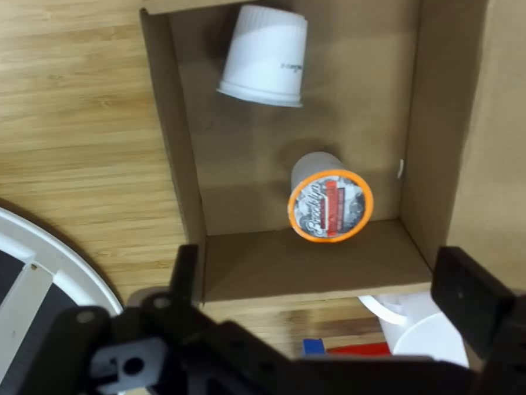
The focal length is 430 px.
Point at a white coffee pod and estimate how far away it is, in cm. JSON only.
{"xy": [266, 56], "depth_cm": 21.2}
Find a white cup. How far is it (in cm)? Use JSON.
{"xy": [430, 342], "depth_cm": 26.3}
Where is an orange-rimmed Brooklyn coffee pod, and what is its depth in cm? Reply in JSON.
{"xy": [331, 206], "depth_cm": 25.7}
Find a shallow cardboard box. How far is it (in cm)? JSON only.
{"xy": [442, 124], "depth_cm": 23.3}
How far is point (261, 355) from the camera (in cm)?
8.8
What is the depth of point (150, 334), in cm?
11.0
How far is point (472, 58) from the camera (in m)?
0.196
